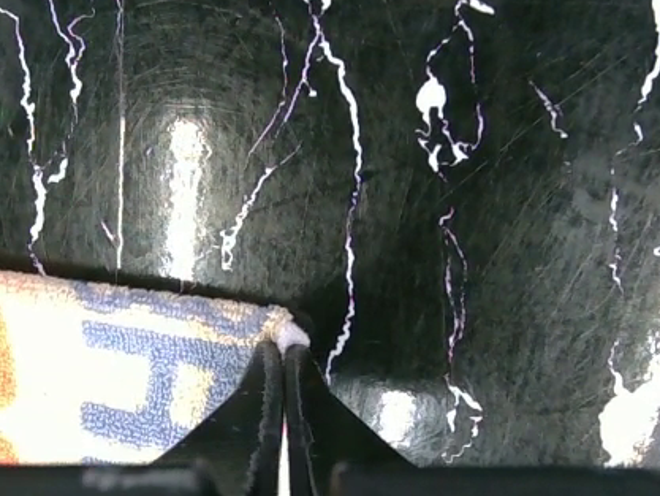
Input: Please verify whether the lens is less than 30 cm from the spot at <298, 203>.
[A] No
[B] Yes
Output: B
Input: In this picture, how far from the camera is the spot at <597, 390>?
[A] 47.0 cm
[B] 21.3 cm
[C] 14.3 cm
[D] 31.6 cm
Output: C
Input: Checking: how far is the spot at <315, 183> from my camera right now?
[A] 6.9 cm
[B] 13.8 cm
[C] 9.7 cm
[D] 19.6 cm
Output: B
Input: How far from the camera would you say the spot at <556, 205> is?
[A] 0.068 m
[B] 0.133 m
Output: B
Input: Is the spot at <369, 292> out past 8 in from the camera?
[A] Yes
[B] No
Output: B
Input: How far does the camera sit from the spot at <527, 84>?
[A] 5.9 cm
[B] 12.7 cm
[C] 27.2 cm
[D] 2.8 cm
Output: B
